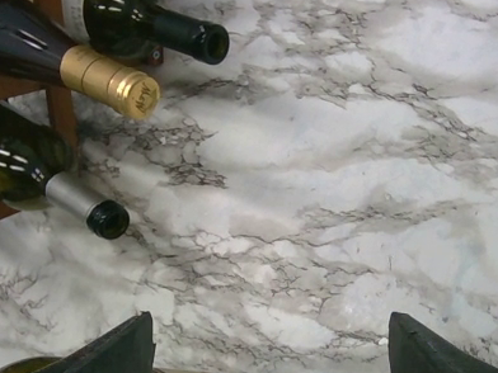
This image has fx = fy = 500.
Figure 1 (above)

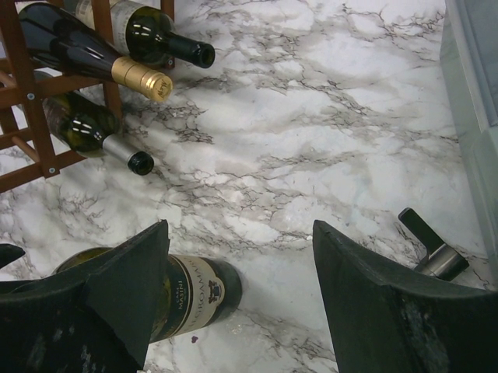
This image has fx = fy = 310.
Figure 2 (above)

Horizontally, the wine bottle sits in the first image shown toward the left.
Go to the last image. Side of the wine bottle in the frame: left.
